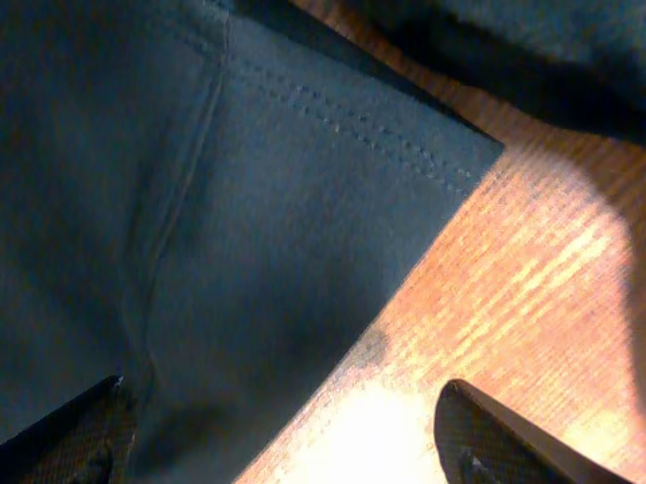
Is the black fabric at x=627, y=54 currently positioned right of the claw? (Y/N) Y
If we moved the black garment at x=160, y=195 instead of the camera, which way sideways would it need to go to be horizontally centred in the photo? right
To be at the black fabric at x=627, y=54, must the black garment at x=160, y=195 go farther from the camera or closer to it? closer
